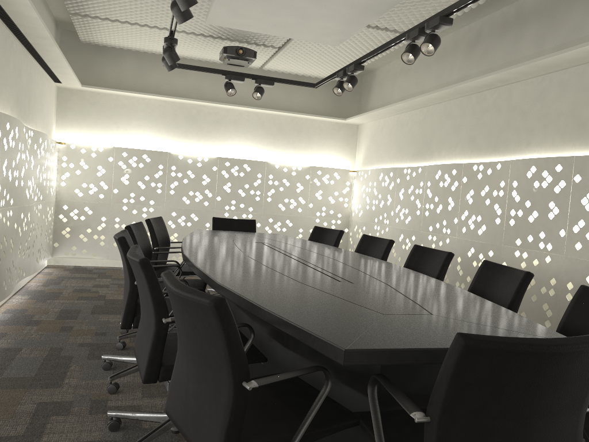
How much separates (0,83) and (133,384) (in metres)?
2.36

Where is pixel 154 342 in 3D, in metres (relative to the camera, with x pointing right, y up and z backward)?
(-0.49, -0.43, -1.79)

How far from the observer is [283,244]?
12.1ft

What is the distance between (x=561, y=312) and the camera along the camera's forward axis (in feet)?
10.9

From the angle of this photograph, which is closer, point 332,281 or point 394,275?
point 332,281

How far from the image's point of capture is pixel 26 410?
2.19 meters

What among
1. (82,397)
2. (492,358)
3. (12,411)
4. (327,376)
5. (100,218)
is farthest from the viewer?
(100,218)

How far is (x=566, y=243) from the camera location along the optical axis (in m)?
3.31

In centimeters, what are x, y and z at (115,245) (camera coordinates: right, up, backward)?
(-212, -29, -606)

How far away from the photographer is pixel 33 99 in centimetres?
456

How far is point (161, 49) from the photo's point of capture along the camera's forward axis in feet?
18.3

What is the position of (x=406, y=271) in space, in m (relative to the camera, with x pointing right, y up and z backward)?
(0.59, -0.27, -2.70)

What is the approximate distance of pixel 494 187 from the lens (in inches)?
159

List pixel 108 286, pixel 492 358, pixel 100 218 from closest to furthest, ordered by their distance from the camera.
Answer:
pixel 492 358 < pixel 108 286 < pixel 100 218

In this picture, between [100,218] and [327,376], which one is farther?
[100,218]

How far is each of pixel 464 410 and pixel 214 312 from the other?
60 cm

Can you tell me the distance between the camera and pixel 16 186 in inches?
155

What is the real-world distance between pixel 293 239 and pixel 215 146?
2613mm

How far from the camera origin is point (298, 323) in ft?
4.66

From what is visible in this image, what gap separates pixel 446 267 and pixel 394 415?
5.25 feet

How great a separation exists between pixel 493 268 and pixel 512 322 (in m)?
0.96

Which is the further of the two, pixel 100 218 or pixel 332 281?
pixel 100 218

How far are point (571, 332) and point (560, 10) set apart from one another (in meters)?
2.66
